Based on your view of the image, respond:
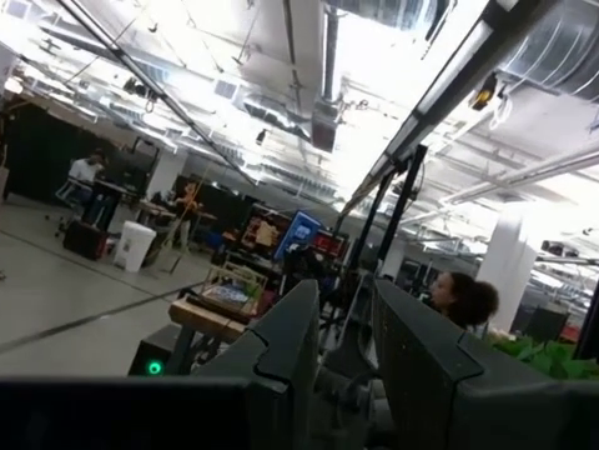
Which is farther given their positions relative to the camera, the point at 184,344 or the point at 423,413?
the point at 184,344

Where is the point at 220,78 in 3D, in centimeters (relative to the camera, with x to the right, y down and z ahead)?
(-102.2, -190.1, 527.6)

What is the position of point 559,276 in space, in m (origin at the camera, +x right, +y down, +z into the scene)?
(3.237, 0.644, 4.867)

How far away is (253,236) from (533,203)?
10.892ft

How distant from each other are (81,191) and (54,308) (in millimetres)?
2565

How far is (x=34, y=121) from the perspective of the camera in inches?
211.20

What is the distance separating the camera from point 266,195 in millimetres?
5653

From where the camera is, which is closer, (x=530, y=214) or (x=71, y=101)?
(x=530, y=214)

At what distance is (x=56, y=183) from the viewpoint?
5.388 metres

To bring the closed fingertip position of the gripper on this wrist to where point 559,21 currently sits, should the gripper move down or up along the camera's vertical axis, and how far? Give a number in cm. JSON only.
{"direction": "up", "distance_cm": 106.7}

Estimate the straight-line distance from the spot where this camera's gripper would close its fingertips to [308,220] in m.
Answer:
3.101

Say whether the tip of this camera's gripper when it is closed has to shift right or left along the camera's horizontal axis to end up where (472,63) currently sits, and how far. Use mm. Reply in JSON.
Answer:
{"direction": "right", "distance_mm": 871}

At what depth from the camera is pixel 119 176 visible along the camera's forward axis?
5.471m

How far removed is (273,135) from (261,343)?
5.580 metres

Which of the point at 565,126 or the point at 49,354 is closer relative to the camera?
the point at 49,354

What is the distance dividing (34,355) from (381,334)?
3070 mm

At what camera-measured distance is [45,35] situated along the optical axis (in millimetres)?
5045

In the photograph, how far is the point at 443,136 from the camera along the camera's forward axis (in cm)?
411.3

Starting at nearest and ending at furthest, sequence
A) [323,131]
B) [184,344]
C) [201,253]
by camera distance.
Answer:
[184,344] → [323,131] → [201,253]

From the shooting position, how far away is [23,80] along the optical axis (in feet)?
17.200

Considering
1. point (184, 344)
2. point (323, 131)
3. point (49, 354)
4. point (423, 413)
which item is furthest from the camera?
point (323, 131)

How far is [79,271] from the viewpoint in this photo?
14.491ft

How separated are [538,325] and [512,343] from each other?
16.480 ft

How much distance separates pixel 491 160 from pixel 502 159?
0.174 metres

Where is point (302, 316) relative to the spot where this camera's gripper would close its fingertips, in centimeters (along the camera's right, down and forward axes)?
(-1.3, -0.2, -2.9)

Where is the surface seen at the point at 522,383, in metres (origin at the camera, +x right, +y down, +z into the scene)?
(0.031, 0.022, 0.055)

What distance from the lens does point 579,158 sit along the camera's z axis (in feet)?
11.279
